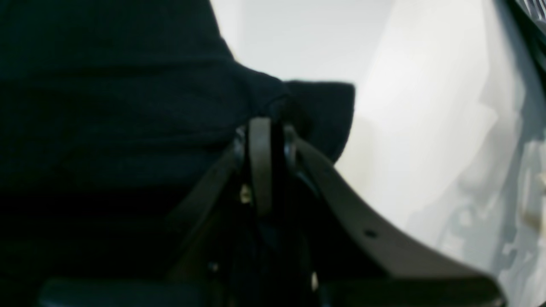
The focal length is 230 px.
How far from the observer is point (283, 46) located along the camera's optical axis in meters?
0.162

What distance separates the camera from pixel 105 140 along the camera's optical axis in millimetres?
122

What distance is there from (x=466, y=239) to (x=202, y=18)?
0.255 m

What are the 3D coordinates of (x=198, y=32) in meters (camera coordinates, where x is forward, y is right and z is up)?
(0.134, -0.043, 0.070)

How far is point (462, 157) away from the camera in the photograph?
0.633 ft

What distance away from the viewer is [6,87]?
0.378 feet

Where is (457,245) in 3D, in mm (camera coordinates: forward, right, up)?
(186, 148, -74)

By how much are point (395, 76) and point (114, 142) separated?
7.74 inches

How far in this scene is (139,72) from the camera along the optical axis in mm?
128

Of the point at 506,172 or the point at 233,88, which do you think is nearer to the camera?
the point at 233,88

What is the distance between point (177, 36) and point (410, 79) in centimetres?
17.3

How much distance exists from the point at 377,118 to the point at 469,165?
0.095 metres

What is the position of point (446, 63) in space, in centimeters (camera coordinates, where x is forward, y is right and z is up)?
(19.5, 14.6, 7.6)

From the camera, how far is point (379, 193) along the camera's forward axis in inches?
6.80

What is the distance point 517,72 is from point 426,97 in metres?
0.112

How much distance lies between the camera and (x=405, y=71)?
0.184 meters

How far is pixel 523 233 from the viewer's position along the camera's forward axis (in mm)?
204

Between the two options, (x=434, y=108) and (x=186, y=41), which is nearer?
(x=186, y=41)

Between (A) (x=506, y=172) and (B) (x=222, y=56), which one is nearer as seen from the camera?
(B) (x=222, y=56)

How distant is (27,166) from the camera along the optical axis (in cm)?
11.5

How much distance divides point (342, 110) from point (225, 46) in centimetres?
8.0
